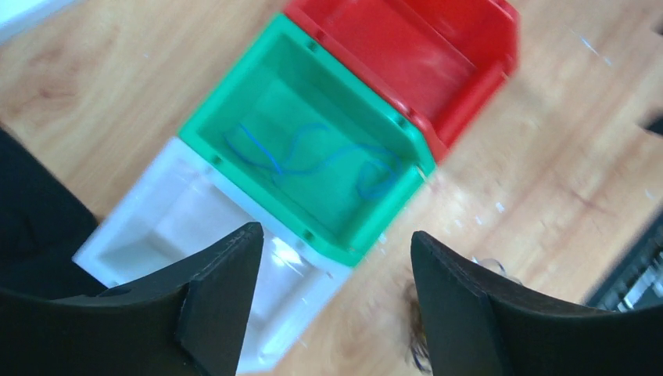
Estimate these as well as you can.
Is the red bin at <429, 50> to the left or right of the white bin at <183, 207> in the image?
Answer: right
Compared with the white bin at <183, 207>, is the red bin at <429, 50> down or up in the picture?
Answer: up
